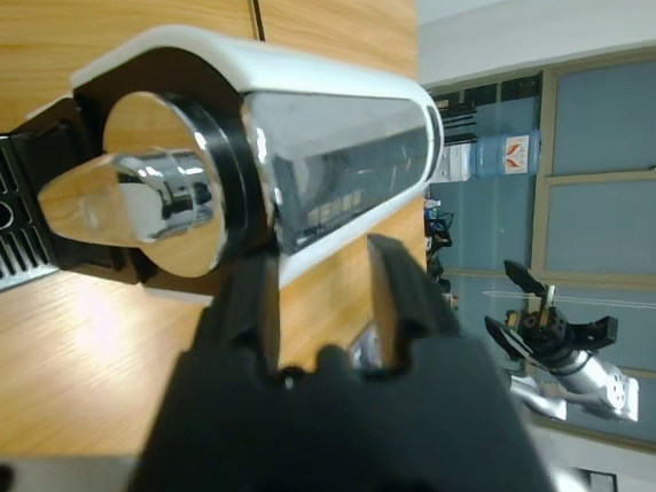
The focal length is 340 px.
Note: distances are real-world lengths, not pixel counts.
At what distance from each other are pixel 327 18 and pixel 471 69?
1.81m

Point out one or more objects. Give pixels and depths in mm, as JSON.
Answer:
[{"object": "chrome lever", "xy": [163, 193], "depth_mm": 102}]

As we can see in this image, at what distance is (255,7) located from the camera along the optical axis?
0.40m

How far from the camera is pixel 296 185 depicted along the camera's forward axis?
0.402 ft

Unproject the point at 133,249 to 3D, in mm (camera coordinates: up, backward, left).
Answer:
(-2, -156, 91)

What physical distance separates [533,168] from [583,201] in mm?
435

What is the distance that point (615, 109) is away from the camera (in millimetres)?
2170

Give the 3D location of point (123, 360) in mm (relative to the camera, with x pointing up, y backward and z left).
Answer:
(-95, -274, 171)

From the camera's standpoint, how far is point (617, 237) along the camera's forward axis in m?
2.33

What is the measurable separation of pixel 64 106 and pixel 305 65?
106mm

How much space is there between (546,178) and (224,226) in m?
2.82

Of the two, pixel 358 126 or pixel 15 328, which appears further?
pixel 15 328

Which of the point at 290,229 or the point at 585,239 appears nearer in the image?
the point at 290,229

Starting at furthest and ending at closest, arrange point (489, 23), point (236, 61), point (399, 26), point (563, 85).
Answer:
point (563, 85), point (489, 23), point (399, 26), point (236, 61)

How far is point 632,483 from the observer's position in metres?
2.23

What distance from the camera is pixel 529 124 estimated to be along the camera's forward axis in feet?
7.67

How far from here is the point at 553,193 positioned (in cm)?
243.4

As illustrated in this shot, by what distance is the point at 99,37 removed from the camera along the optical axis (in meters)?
0.26
